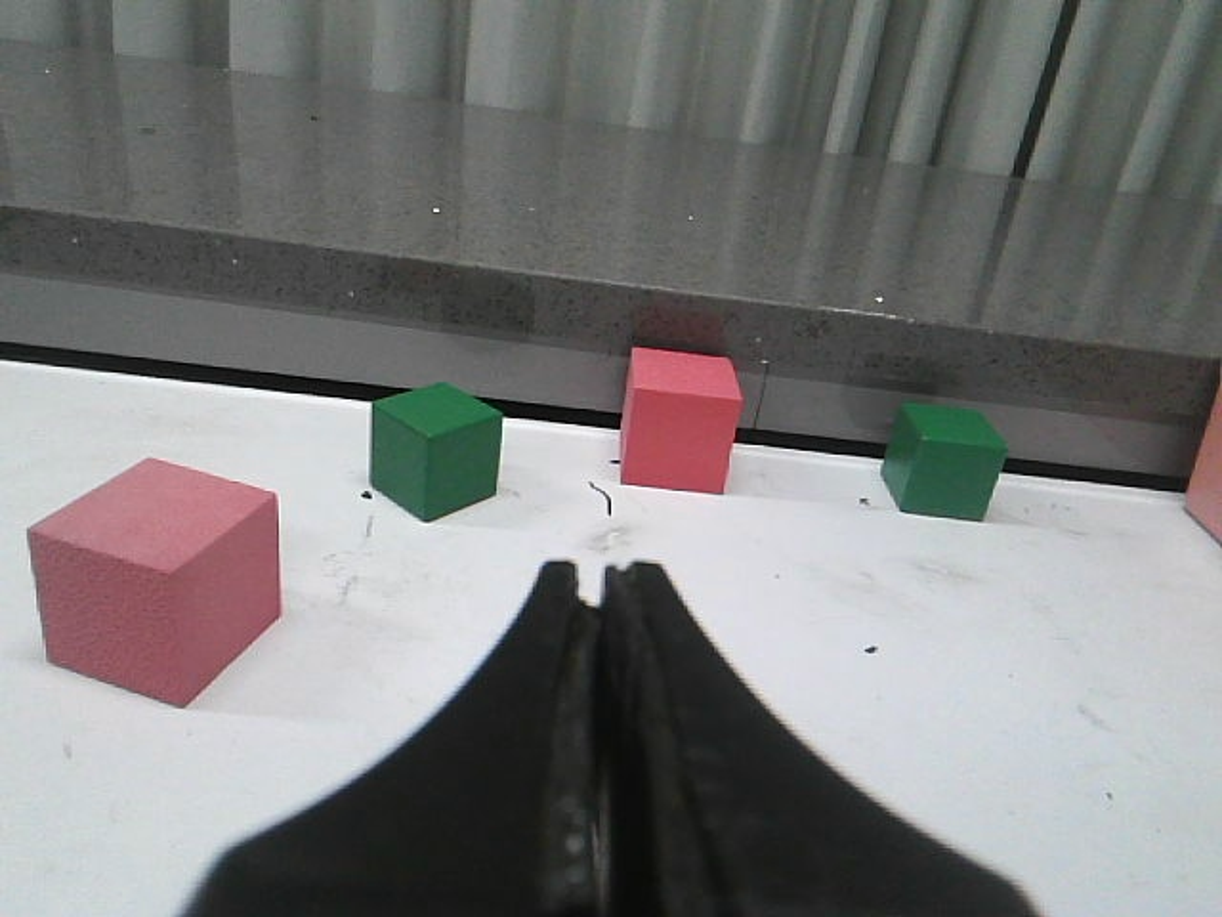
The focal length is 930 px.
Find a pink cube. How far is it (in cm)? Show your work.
Pixel: (153, 575)
Opposite edges: (30, 541), (279, 615)
Apparent span = sqrt((279 - 30)**2 + (615 - 541)**2) = 260 px
Actual span ~ 9.4 cm
Distance from the camera = focal length * actual span / apparent span = 930 * 9.4 / 260 = 33.6 cm
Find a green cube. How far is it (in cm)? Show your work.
Pixel: (436, 449)
Opposite edges: (435, 384), (435, 518)
Apparent span = 518 - 384 = 134 px
Actual span ~ 7.1 cm
Distance from the camera = focal length * actual span / apparent span = 930 * 7.1 / 134 = 49.3 cm
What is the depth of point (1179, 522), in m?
0.570
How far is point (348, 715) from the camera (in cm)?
34.4
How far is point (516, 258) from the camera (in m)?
0.568
